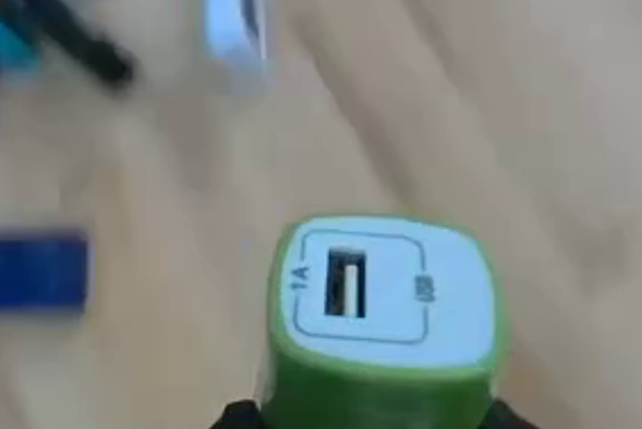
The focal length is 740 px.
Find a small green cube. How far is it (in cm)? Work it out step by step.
Position in the image: (377, 389)
Edge pixels: (268, 366), (492, 382)
Apparent size = √((492 − 268)² + (382 − 366)²) = 225 px
True size ≈ 2.6 cm
Depth = focal length × true size / apparent size = 740 × 2.6 / 225 = 8.6 cm
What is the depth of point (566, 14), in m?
0.272
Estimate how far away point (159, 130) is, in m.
0.311
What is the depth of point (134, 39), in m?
0.319
